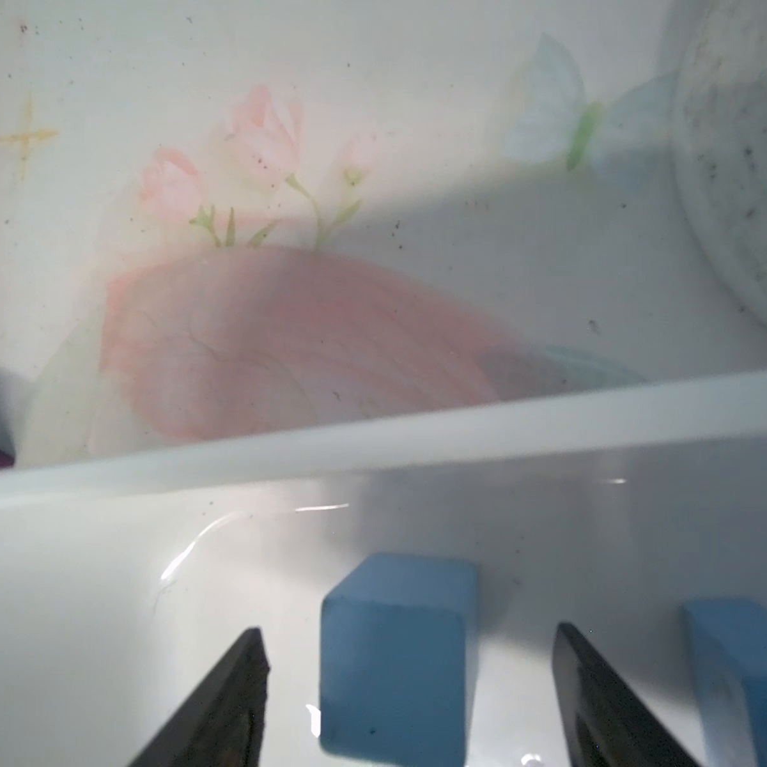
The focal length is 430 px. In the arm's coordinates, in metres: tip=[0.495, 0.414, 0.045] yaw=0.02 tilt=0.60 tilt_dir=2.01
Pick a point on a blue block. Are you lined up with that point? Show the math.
Blue block: pixel (396, 658)
Spot straight below the gripper: (401, 644)
Error right in the picture: about 0.002 m
Error up in the picture: about 0.003 m
Picture right, in the arm's axes = (cos(yaw), sin(yaw)) = (cos(0.02), sin(0.02)) = (1.000, 0.020)
Picture up, in the arm's axes = (-sin(yaw), cos(yaw)) = (-0.020, 1.000)
Move = error right * picture right + error up * picture up = 0.002 * (1.000, 0.020) + 0.003 * (-0.020, 1.000) = (0.002, 0.003) m
New position = tip + move = (0.495, 0.414) + (0.002, 0.003) = (0.497, 0.417) m
Distance to move = sqrt(0.002^2 + 0.003^2) = 0.004 m
Lined up (within 0.02 m)? 0.004 < 0.02, so yes
